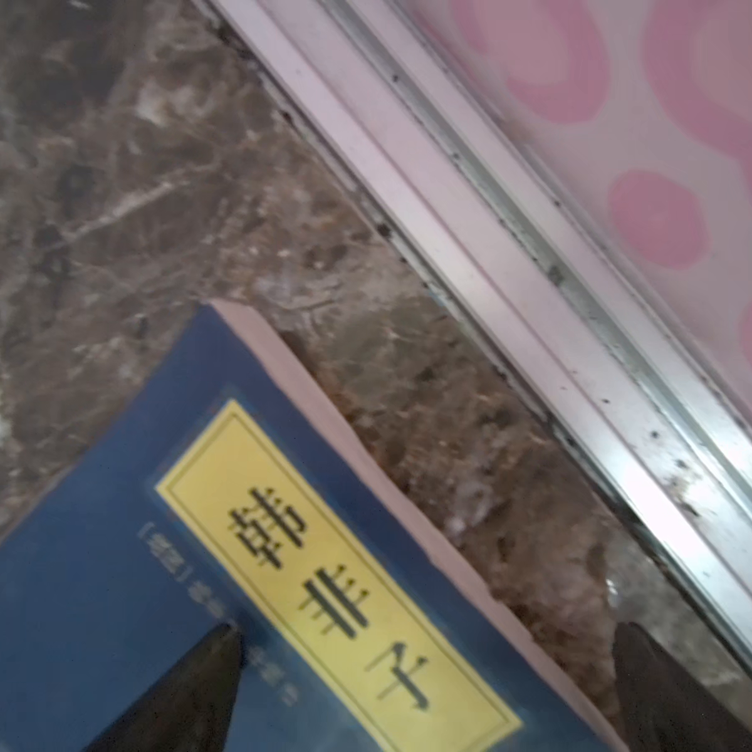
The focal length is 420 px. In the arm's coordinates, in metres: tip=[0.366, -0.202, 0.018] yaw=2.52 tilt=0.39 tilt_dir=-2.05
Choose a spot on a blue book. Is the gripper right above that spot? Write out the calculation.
Blue book: at (229, 512)
Where the gripper would land: (418, 617)
Gap right in the picture ≈ -0.039 m
Gap up in the picture ≈ 0.024 m
Picture right, in the arm's axes = (cos(yaw), sin(yaw)) = (cos(2.52), sin(2.52)) = (-0.813, 0.582)
Picture up, in the arm's axes = (-sin(yaw), cos(yaw)) = (-0.582, -0.813)
Move = gap right * picture right + gap up * picture up = -0.039 * (-0.813, 0.582) + 0.024 * (-0.582, -0.813) = (0.018, -0.042) m
New position = tip + move = (0.366, -0.202) + (0.018, -0.042) = (0.384, -0.244) m
Distance to move = sqrt(0.018^2 + (-0.042)^2) = 0.046 m
Lined up (within 0.02 m)? 0.046 >= 0.02, so no
